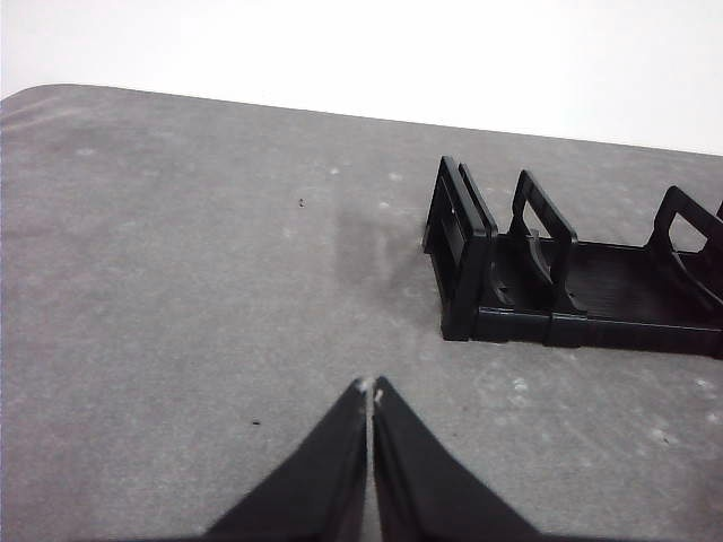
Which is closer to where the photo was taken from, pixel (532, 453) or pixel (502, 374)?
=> Pixel (532, 453).
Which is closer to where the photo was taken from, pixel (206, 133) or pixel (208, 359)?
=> Pixel (208, 359).
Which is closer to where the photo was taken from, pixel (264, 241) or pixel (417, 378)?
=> Pixel (417, 378).
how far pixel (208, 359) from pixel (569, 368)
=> 0.217 m.
